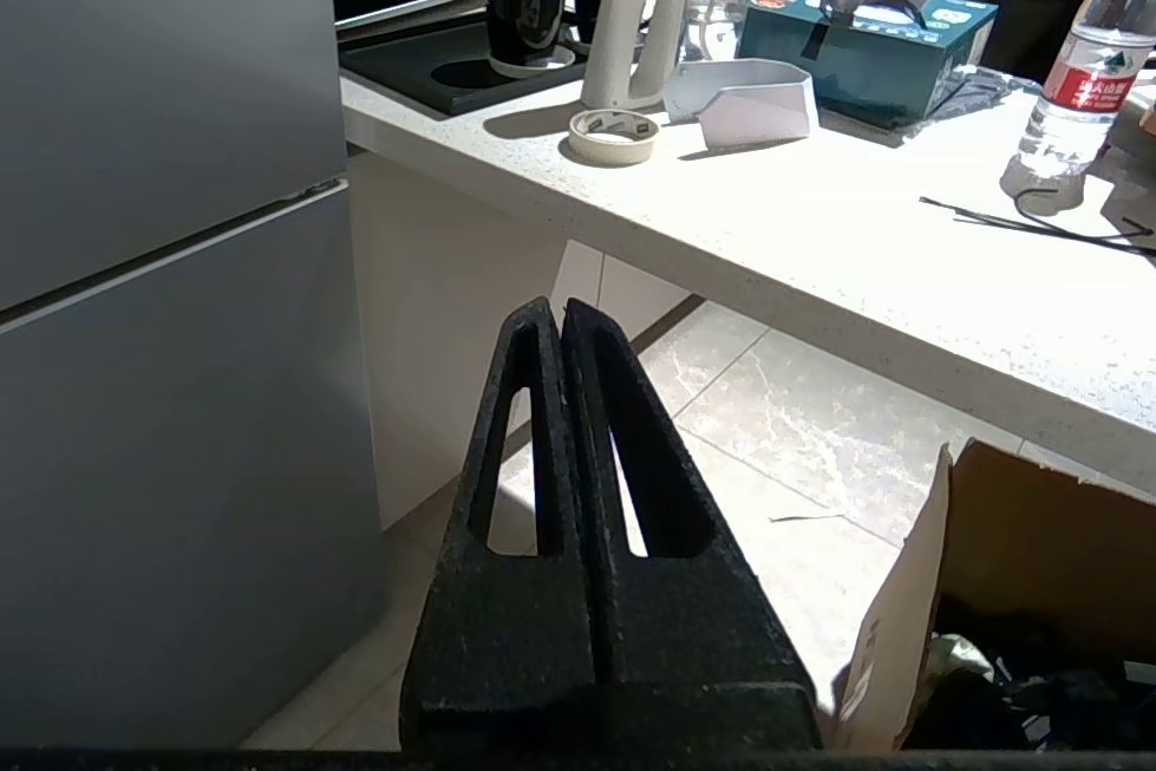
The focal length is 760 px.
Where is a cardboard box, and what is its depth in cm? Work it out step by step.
Position in the image: (882, 60)
Endpoints: (742, 32), (952, 67)
Size in the image = sqrt((952 - 742)^2 + (67 - 32)^2) = 213 px
Physical size ≈ 19.6 cm
Distance from the camera = focal length * physical size / size in the image = 760 * 19.6 / 213 = 69.9 cm
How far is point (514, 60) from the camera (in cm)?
80.0
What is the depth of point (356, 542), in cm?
100.4
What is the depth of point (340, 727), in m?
1.033
